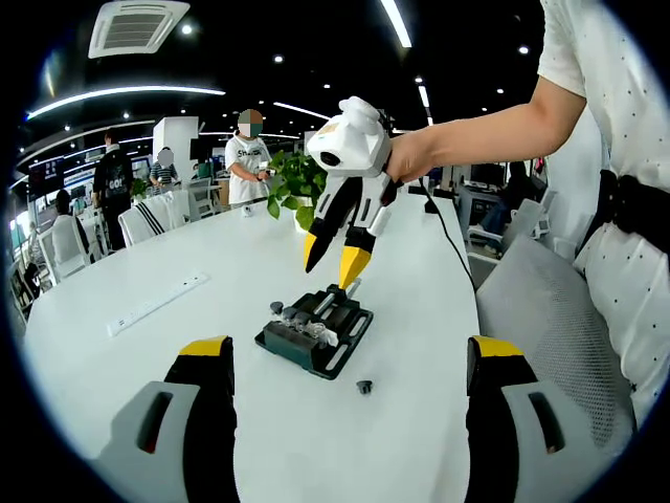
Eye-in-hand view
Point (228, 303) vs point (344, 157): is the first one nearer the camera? no
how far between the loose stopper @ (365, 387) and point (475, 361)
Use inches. 7.8
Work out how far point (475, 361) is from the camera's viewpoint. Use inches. 2.7
